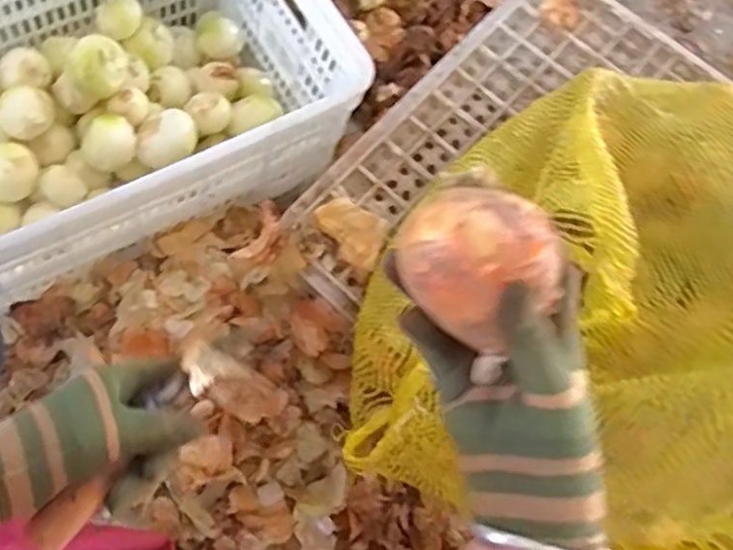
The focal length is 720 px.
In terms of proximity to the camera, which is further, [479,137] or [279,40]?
[279,40]

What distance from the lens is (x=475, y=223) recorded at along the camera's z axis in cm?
36.9

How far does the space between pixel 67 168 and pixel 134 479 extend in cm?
52.5

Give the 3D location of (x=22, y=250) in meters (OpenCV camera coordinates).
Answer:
(-0.337, -0.023, 0.650)

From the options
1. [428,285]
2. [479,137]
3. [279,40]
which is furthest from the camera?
[279,40]

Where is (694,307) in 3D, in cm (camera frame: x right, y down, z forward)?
(26.5, 2.3, 67.4)

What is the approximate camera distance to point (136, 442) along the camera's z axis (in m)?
0.42

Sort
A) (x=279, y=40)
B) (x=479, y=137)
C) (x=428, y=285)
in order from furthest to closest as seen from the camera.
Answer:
(x=279, y=40), (x=479, y=137), (x=428, y=285)

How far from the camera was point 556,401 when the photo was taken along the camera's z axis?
1.205 ft

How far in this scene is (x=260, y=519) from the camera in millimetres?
753

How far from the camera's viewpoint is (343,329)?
0.73 metres

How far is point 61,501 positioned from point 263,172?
49.6cm

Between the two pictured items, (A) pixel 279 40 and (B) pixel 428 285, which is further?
(A) pixel 279 40

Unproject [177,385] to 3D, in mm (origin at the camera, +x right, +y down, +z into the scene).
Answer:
(-124, 71, 454)

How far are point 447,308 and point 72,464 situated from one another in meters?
0.23

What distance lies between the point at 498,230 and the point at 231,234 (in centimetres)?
54.6

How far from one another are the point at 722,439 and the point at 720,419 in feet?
0.05

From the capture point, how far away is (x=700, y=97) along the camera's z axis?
74.2cm

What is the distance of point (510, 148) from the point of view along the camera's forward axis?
0.74 metres

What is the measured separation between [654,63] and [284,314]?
49.1cm

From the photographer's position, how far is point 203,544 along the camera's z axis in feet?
2.47

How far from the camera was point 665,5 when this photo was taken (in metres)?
1.22
